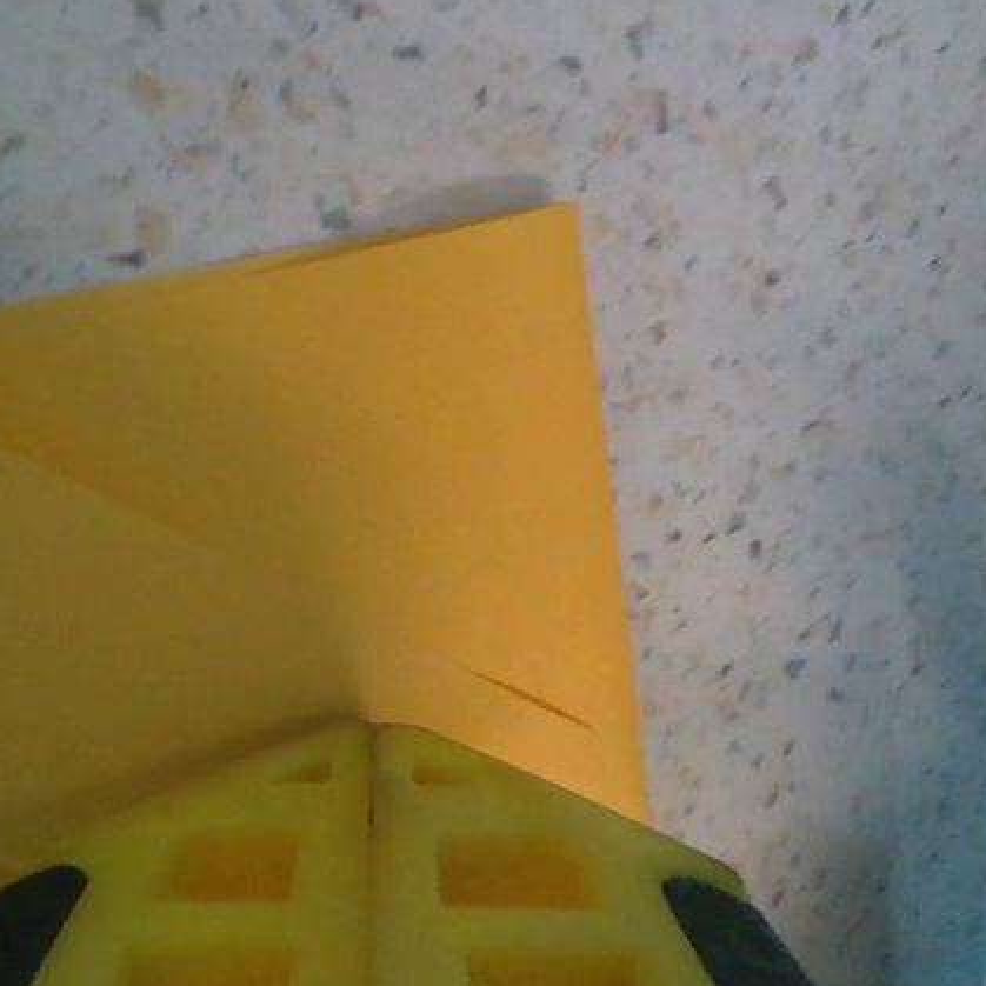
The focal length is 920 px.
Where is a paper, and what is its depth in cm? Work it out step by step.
Location: (71, 547)
Edge pixels: (93, 292), (136, 791)
Size in pixels = √((136 - 93)² + (791 - 292)²) = 501 px
True size ≈ 4.4 cm
Distance from the camera = focal length × true size / size in pixels = 920 × 4.4 / 501 = 8.1 cm
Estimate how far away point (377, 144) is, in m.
0.088
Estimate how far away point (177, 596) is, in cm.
8.2
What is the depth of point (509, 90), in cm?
9.5
